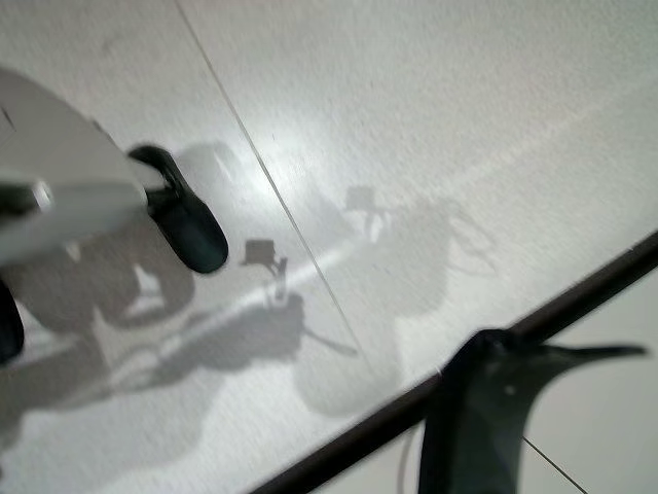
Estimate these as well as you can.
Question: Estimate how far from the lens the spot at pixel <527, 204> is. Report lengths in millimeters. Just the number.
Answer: 280

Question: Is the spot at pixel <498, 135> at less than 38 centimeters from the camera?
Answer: Yes

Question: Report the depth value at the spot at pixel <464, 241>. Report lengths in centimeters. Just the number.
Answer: 27.7

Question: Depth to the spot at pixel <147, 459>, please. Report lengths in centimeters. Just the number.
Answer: 26.4

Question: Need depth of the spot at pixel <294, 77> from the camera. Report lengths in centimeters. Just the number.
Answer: 27.6

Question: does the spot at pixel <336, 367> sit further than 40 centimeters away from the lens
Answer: No

